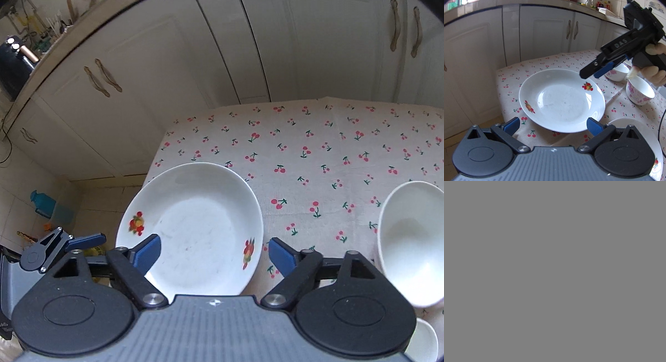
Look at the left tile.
distance the cherry-print cloth at x=319, y=155 to the teal container at x=46, y=204: 62.6 inches
the teal container at x=46, y=204 range from camera: 43.0 inches
the cherry-print cloth at x=319, y=155 depth (from camera): 9.0 inches
closest to lens, the surface at x=138, y=217 or the surface at x=140, y=65: The surface at x=138, y=217
depth at the surface at x=232, y=227: 8.9 inches
the surface at x=151, y=226 to the surface at x=232, y=227 dist: 4.4 inches
